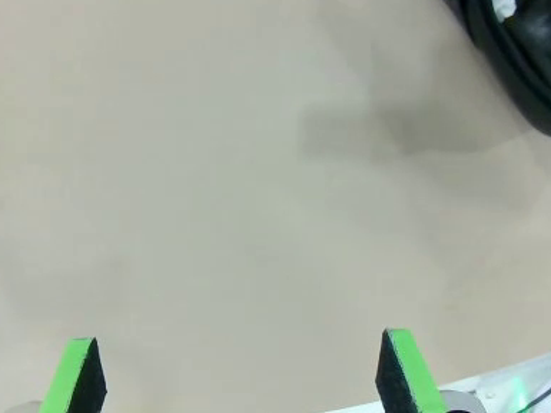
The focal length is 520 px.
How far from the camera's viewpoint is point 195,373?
0.425 meters

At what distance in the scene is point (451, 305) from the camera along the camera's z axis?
359 millimetres

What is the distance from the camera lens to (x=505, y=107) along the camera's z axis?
30.9 cm

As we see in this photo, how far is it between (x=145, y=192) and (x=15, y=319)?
211mm

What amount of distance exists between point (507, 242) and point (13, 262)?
41.0 centimetres

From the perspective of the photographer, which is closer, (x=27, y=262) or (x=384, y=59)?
(x=384, y=59)

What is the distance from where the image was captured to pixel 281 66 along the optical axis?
33.0cm

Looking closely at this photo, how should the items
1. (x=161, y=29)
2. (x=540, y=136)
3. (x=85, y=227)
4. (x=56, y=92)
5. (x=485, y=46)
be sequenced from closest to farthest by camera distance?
(x=485, y=46) → (x=540, y=136) → (x=161, y=29) → (x=56, y=92) → (x=85, y=227)

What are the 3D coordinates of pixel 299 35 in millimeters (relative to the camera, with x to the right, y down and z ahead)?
(17, -110, 321)

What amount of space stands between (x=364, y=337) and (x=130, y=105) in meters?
0.244

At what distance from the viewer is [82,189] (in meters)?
0.390

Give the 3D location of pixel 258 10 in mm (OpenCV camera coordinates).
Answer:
(-10, -127, 321)

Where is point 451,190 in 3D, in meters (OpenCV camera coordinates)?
(0.118, -0.010, 0.334)

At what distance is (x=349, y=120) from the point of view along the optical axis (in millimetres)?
333

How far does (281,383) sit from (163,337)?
0.105m

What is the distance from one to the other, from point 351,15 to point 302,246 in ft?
0.530

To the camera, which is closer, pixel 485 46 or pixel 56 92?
pixel 485 46

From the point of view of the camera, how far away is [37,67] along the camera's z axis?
1.196ft

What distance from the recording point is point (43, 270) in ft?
1.394

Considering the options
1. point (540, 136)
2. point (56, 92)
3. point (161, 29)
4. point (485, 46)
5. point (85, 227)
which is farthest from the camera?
point (85, 227)

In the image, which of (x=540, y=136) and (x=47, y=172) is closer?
(x=540, y=136)

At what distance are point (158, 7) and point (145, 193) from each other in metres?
0.137

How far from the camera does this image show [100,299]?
16.57 inches
